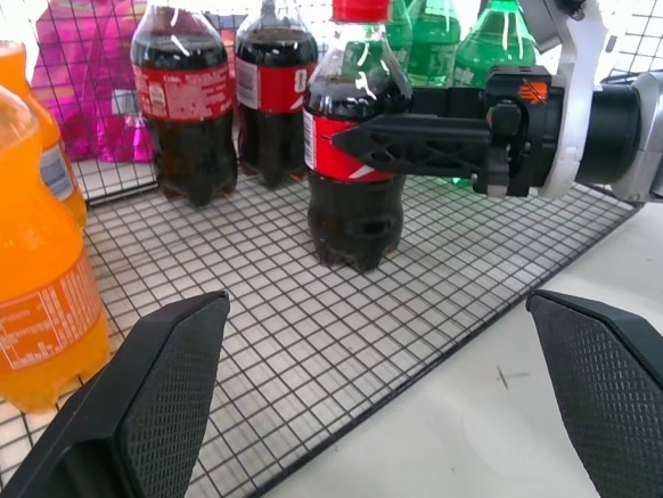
Query: What's the camera's distance to the point at (18, 156)?
Result: 156 mm
Query: What is the depth value of the point at (305, 236)?
Result: 325 mm
Query: What is the depth separation between the point at (475, 413) and the point at (291, 236), the farther of the two?
Result: 114 mm
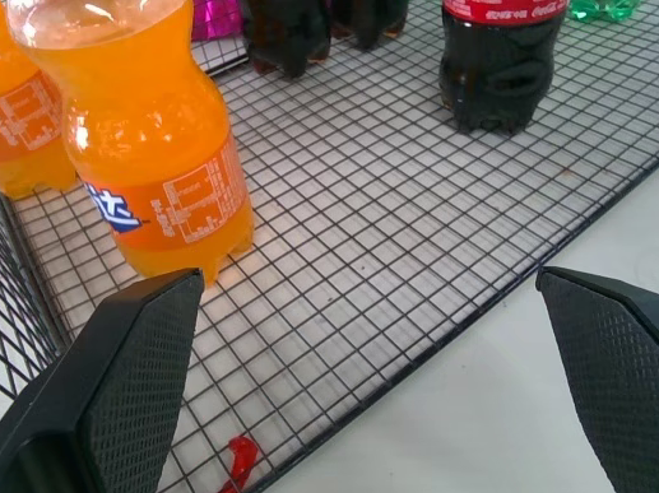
Query: What's the camera's distance to the point at (501, 77)?
Result: 252 mm
Query: What is the depth value of the point at (643, 381)?
Result: 72 mm
Query: What is the depth separation between the point at (360, 408) and the point at (105, 277), the farther of the two?
Result: 53 mm
